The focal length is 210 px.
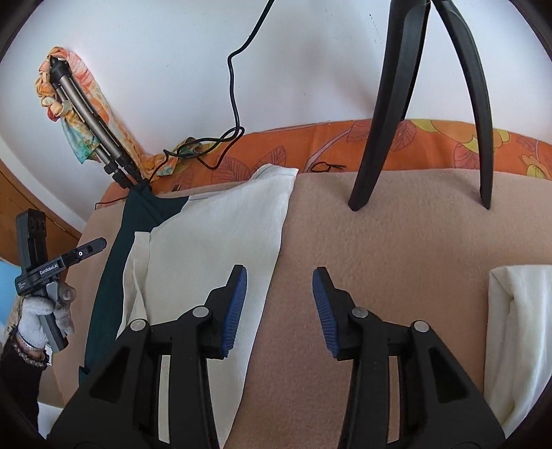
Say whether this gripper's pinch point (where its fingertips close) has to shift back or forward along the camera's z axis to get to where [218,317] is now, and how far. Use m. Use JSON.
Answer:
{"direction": "back", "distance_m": 0.052}

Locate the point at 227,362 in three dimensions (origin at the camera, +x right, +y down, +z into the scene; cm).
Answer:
(-3.5, 10.0, 12.2)

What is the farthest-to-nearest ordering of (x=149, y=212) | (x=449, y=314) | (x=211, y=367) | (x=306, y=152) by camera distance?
(x=149, y=212) → (x=306, y=152) → (x=211, y=367) → (x=449, y=314)

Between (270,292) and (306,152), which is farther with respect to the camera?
(306,152)

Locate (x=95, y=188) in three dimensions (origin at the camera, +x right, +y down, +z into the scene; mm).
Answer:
(-621, -104, 526)

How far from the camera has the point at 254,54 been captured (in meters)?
0.166

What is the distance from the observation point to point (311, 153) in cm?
20.7

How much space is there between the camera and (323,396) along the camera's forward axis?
0.310 feet

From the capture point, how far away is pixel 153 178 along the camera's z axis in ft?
0.987

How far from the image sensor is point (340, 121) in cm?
22.0

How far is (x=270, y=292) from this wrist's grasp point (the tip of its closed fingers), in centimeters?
2.2

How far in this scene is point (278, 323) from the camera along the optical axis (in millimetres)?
130

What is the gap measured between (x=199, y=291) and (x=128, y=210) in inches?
7.83

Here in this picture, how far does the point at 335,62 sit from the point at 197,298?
0.247 meters

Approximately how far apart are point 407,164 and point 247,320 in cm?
18.3

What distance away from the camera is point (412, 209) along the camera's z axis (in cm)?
13.7

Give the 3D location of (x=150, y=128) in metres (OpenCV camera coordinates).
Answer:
(-0.204, -0.146, 0.276)

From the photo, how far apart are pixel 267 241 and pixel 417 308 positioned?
0.116 metres

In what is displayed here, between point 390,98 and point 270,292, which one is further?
point 270,292

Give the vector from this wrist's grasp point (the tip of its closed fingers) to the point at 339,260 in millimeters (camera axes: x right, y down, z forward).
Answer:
(42, -8, 10)

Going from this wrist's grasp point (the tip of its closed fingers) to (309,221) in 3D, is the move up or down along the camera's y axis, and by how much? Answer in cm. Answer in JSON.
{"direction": "up", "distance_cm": 3.5}

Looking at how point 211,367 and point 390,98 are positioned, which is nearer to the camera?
point 390,98

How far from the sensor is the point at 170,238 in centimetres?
20.3

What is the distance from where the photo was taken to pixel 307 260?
0.147m

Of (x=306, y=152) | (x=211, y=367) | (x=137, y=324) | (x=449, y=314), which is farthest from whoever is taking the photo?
(x=306, y=152)

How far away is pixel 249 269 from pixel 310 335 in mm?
65

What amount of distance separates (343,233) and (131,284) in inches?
8.29
